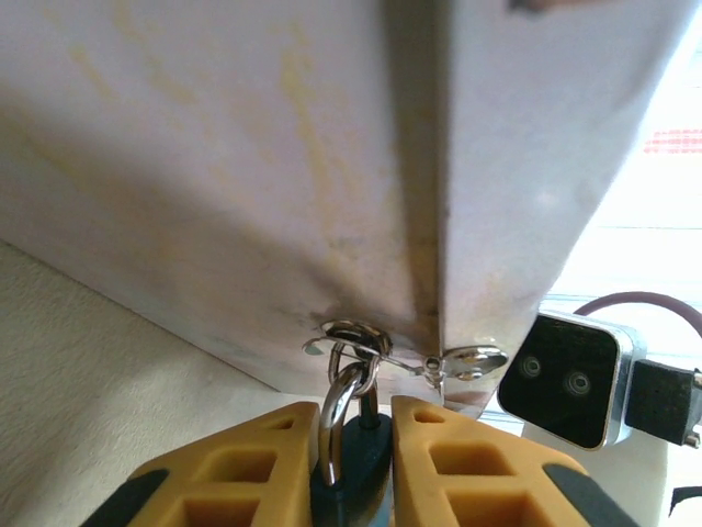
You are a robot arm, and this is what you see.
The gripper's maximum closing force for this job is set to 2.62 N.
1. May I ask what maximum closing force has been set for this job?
It is 2.62 N.
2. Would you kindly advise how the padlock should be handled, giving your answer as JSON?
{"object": "padlock", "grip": "hold the body gently but firmly between both fingers", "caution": "avoid pulling or twisting hard against the metal hasp"}
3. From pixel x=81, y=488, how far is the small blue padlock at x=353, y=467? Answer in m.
around 0.058 metres
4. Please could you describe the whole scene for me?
Two orange-yellow gripper fingers reach in from the bottom of the view, with a padlock between them near a metal hasp. The hasp is on a pale, stained surface, and a textured light-coloured surface lies to the left. On the right there is a device with a glossy black face and two round lenses, in front of a very bright background.
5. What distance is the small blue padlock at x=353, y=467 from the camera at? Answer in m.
around 0.077 metres
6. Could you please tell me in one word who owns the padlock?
Unknown
